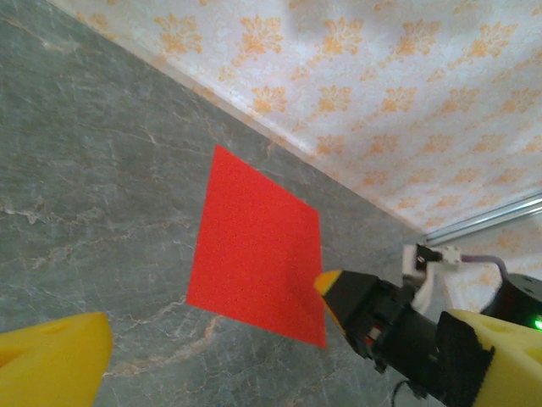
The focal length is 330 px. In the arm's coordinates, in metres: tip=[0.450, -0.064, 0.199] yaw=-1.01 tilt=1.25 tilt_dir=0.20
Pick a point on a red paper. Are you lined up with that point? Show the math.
Red paper: pixel (257, 267)
Going straight down, the gripper lands at: (49, 392)
Offset right in the picture ≈ 0.159 m
Offset up in the picture ≈ 0.135 m
Picture right, in the arm's axes = (cos(yaw), sin(yaw)) = (cos(-1.01), sin(-1.01)) = (0.532, -0.847)
Picture up, in the arm's axes = (-sin(yaw), cos(yaw)) = (0.847, 0.532)
Move = offset right * picture right + offset up * picture up = 0.159 * (0.532, -0.847) + 0.135 * (0.847, 0.532) = (0.199, -0.063) m
New position = tip + move = (0.450, -0.064) + (0.199, -0.063) = (0.649, -0.127) m
Length of the move = sqrt(0.199^2 + (-0.063)^2) = 0.209 m
Lined up (within 0.02 m)? 0.209 >= 0.02, so no
